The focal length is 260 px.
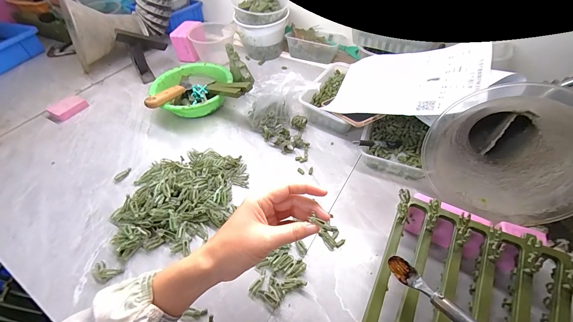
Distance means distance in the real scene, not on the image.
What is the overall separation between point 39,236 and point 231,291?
0.377 metres

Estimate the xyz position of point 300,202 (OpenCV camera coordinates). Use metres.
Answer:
(0.018, 0.050, 0.318)

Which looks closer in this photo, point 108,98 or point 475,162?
point 475,162

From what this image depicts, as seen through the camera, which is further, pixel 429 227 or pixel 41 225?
pixel 41 225

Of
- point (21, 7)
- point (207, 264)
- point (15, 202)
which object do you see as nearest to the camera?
point (207, 264)

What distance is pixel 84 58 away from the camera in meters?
0.768

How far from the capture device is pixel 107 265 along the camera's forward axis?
0.430 metres

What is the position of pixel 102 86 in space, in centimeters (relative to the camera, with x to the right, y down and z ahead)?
(-55.1, -22.2, 78.4)

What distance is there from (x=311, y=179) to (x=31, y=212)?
549mm

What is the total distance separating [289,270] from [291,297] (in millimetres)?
38

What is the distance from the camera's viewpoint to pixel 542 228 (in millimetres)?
434

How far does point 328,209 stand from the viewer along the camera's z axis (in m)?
0.478

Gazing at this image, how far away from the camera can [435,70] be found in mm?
544

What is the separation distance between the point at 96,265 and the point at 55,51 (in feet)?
3.048

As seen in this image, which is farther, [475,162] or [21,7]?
[21,7]

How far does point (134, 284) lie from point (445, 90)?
56.9cm

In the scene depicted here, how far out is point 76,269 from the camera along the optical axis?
42.9cm

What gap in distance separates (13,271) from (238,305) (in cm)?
38.8

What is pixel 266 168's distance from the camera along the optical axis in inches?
21.67

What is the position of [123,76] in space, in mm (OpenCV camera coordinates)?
(-513, -265, 823)

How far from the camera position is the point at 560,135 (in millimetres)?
396

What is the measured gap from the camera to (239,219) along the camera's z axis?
28.6 cm

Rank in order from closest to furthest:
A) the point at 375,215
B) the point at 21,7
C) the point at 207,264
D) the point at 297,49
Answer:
the point at 207,264, the point at 375,215, the point at 297,49, the point at 21,7
